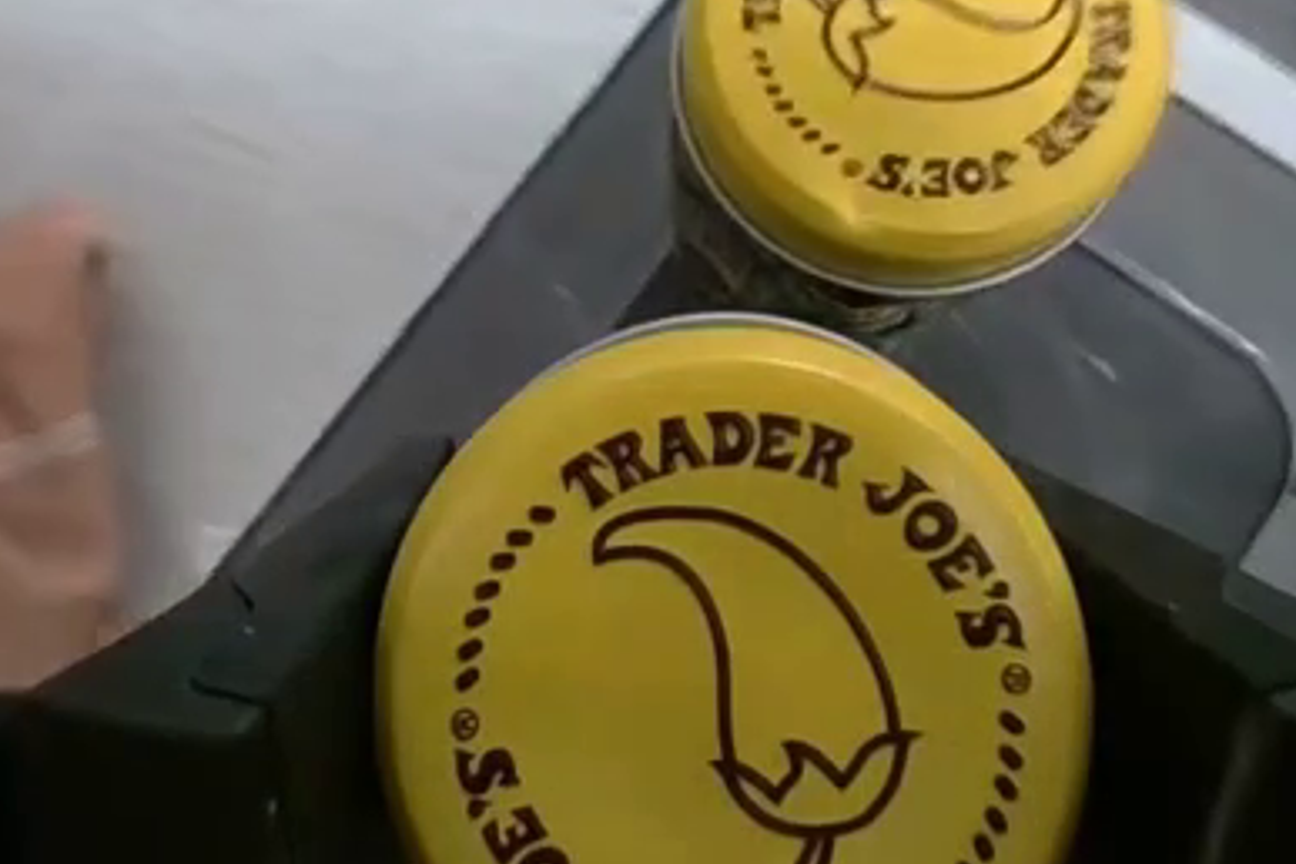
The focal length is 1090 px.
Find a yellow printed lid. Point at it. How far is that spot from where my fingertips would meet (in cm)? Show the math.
Where the fingertips would meet: at (709, 480), depth ≈ 10.9 cm
Yellow printed lid: at (738, 681), depth ≈ 7.0 cm
Ahead = object depth - fingertip depth = 7.0 - 10.9 = -3.9 cm
Right of the fingertips ≈ -0.2 cm
Down from the fingertips ≈ 0.6 cm
Distance = √(ahead² + right² + down²) = √((-3.9)² + (-0.2)² + 0.6²) = 4.0 cm
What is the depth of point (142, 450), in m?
0.216
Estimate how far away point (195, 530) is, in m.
0.213
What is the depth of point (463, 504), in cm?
7.3
